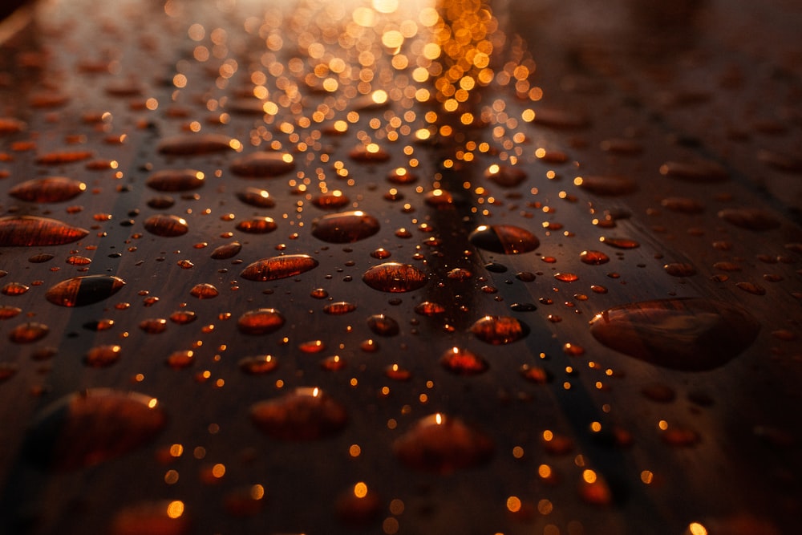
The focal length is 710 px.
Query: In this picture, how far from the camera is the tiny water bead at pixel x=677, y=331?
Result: About 2.5 inches.
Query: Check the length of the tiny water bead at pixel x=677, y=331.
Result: I make the tiny water bead at pixel x=677, y=331 about 0.6 inches.
